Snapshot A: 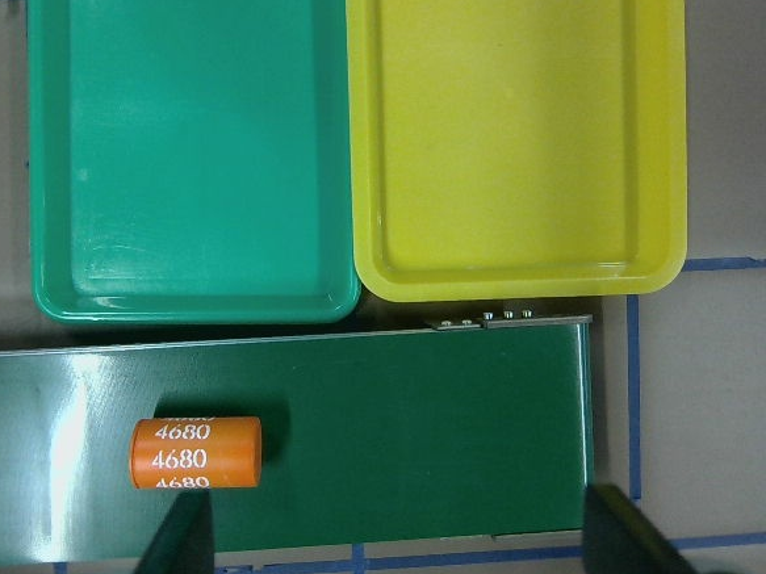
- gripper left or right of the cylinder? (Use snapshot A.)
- right
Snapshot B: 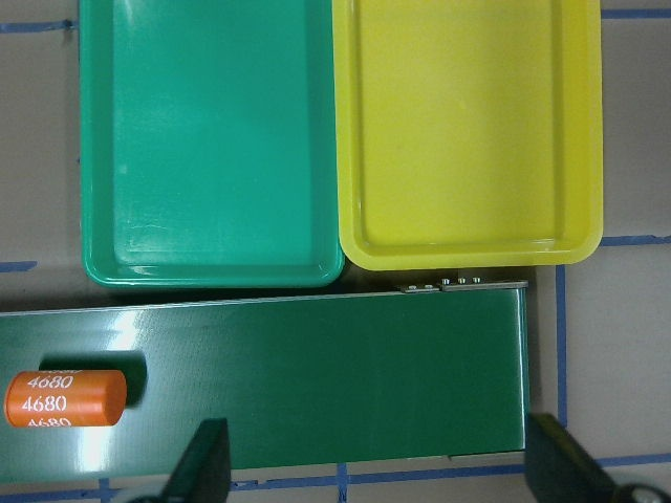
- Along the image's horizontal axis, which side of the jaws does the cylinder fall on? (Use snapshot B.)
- left
